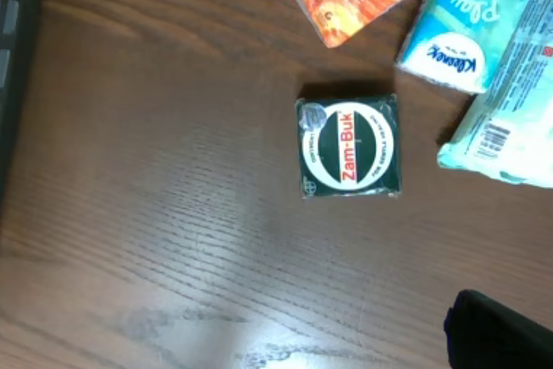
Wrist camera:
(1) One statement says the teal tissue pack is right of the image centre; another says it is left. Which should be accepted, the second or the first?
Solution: the first
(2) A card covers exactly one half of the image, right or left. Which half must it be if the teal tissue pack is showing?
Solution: left
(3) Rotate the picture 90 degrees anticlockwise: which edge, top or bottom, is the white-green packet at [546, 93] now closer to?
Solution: top
